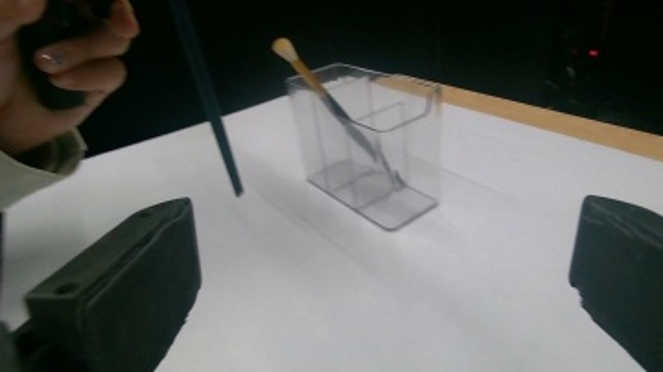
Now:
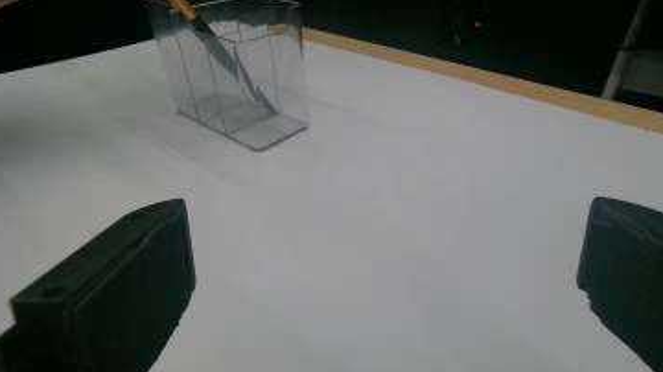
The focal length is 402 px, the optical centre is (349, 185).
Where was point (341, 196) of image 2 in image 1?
[484, 293]
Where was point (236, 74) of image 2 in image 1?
[374, 159]
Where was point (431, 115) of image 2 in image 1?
[574, 191]
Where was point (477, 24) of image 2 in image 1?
[593, 53]
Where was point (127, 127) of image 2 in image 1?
[262, 197]
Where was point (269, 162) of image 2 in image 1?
[401, 245]
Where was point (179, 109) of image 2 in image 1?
[308, 176]
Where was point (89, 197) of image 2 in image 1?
[234, 275]
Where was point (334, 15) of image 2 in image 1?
[436, 53]
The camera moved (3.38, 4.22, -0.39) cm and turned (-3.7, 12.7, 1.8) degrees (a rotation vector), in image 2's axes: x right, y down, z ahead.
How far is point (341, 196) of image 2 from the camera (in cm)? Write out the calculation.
Match in image 1: (484, 293)
Lens distortion: small
With the camera's turn undone = (484, 293) rotated by (3.7, -12.7, -1.8) degrees = (392, 258)
Disparity in y = 258 − 196 = 62 px
Pixels from centre = 258 − 185 = 73 px
Depth = (focal length × move down − pixels from centre × move ahead) ÷ disparity = (402 × 4.22 − 73 × (-0.39)) ÷ 62 = (1696.44 − (-28.47)) ÷ 62 = 1724.91 ÷ 62 = 27.8 cm
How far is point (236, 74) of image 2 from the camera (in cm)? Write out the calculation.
Match in image 1: (374, 159)
Lens distortion: small
With the camera's turn undone = (374, 159) rotated by (3.7, -12.7, -1.8) degrees = (283, 133)
Disparity in y = 133 − 74 = 59 px
Pixels from centre = 133 − 185 = -52 px
Depth = (focal length × move down − pixels from centre × move ahead) ÷ disparity = (402 × 4.22 − (-52) × (-0.39)) ÷ 59 = (1696.44 − 20.28) ÷ 59 = 1676.16 ÷ 59 = 28.4 cm
